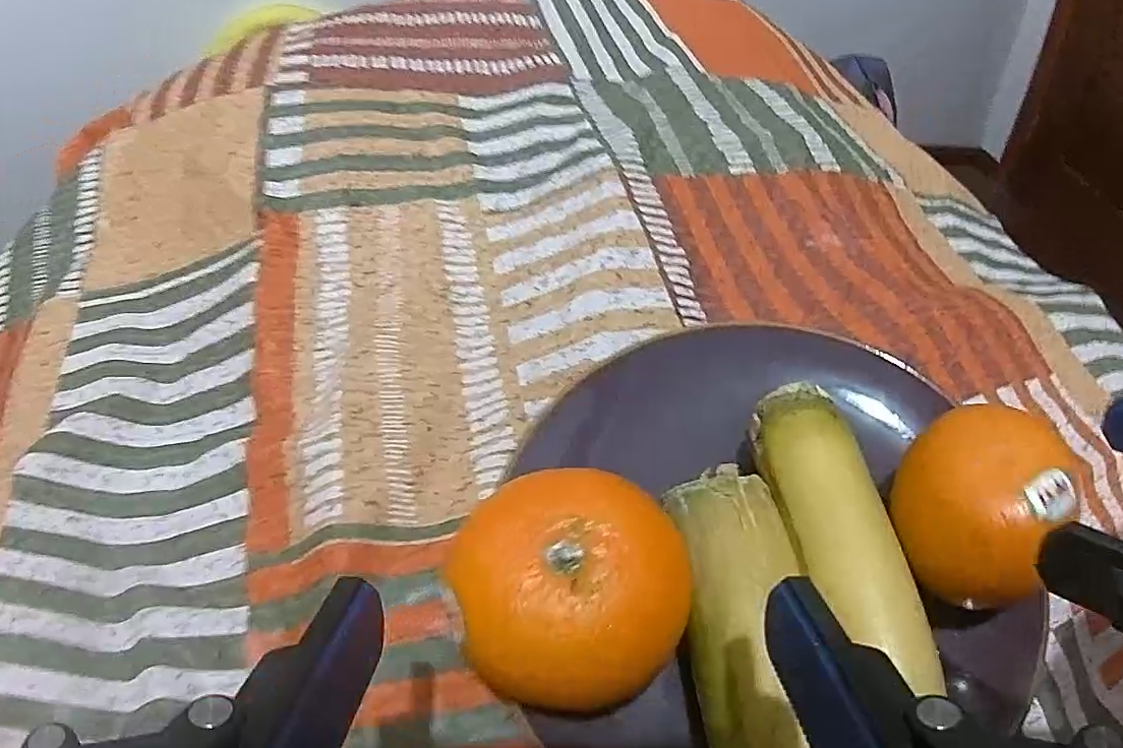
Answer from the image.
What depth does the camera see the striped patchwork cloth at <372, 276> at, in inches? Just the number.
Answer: 11.0
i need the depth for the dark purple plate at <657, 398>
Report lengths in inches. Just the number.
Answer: 8.6
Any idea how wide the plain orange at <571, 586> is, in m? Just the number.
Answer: 0.059
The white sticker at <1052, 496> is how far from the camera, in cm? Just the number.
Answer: 14.1
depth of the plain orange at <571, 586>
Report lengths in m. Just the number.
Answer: 0.140
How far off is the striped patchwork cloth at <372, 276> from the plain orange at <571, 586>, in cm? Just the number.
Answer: 20.1
